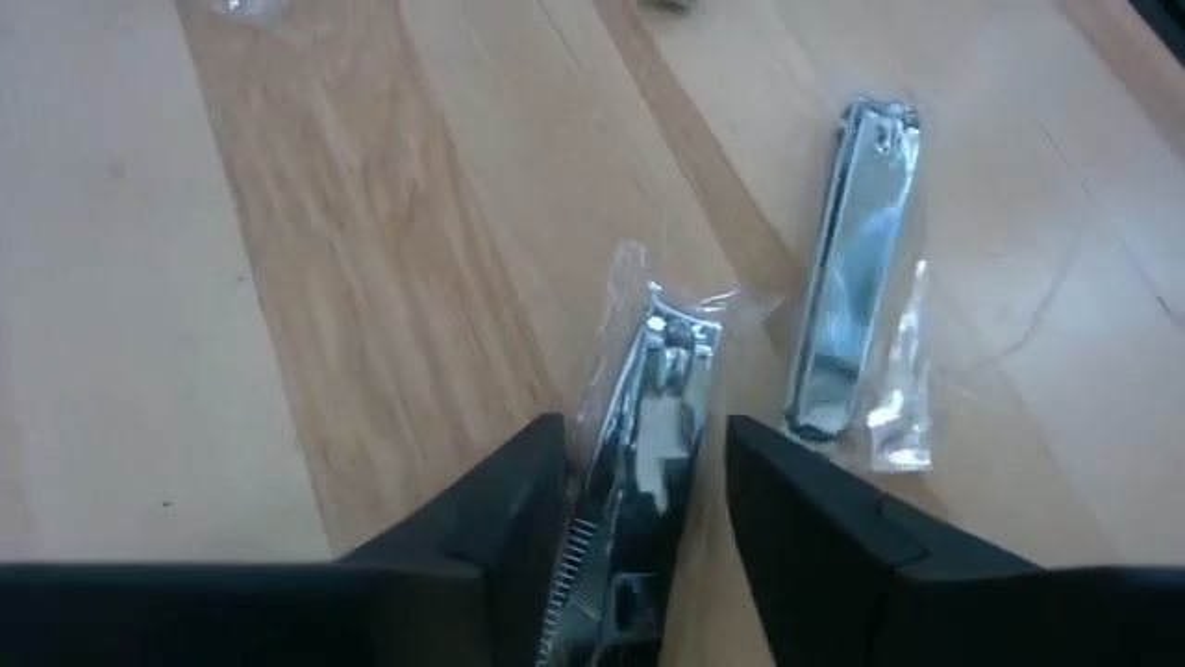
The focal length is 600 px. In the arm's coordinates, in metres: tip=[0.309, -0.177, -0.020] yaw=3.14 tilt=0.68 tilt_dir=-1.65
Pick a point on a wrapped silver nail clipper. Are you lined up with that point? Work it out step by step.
Wrapped silver nail clipper: pixel (648, 417)
Spot straight below the gripper: (651, 443)
Gap right in the image ≈ -0.004 m
Gap up in the image ≈ 0.001 m
Image right, in the arm's axes = (cos(yaw), sin(yaw)) = (cos(3.14), sin(3.14)) = (-1.000, 0.002)
Image up, in the arm's axes = (-sin(yaw), cos(yaw)) = (-0.002, -1.000)
Move = gap right × image right + gap up × image up = -0.004 × (-1.000, 0.002) + 0.001 × (-0.002, -1.000) = (0.004, -0.001) m
New position = tip + move = (0.309, -0.177) + (0.004, -0.001) = (0.313, -0.178) m
Length of the move = √(0.004² + (-0.001)²) = 0.004 m
Lined up (within 0.02 m)? 0.004 < 0.02, so yes
